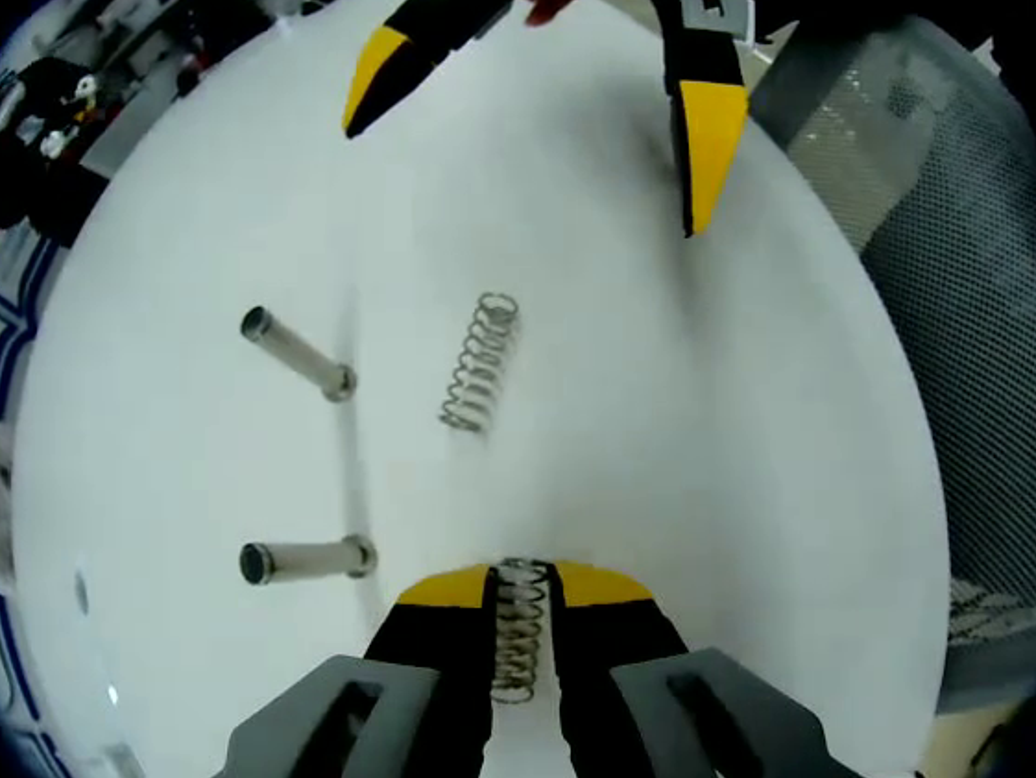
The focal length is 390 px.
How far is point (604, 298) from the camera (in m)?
0.151
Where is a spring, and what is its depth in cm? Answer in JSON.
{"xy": [477, 376], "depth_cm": 14.2}
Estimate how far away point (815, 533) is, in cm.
10.6
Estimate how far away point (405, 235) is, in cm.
17.9
